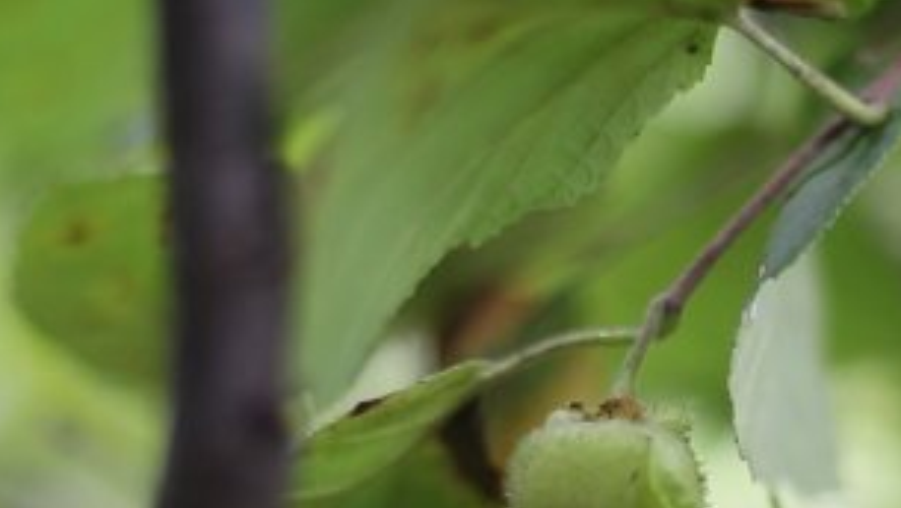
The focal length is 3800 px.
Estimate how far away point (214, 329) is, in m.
0.30
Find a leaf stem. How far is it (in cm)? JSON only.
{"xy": [562, 347], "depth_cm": 42.6}
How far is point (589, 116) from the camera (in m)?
0.42
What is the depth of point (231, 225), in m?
0.30
